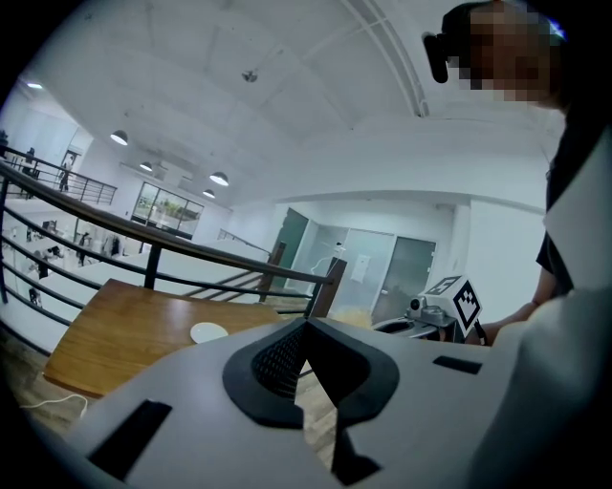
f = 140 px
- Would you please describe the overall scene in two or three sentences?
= The photo shows a bright indoor space with white walls, a high white ceiling and hanging lamps, seen through a wide-angle lens from an upper level. A dark railing runs along the left, overlooking a lower area, with glass panels further back. A person in dark clothing stands on the right, near a device bearing a black-and-white square marker, and black gripper jaws are in the foreground.
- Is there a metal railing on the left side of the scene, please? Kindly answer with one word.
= Yes
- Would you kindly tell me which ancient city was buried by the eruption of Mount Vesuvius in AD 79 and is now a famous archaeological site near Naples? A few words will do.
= Pompeii, in Roman Italy
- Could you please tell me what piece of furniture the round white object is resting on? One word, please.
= Table
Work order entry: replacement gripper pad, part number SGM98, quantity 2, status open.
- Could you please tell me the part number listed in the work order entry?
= The part number listed is SGM98.
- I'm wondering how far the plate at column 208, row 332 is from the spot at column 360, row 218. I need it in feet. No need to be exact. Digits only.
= 14
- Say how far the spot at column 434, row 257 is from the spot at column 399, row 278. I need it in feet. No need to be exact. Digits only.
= 3
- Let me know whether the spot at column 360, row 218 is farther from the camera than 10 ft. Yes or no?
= yes
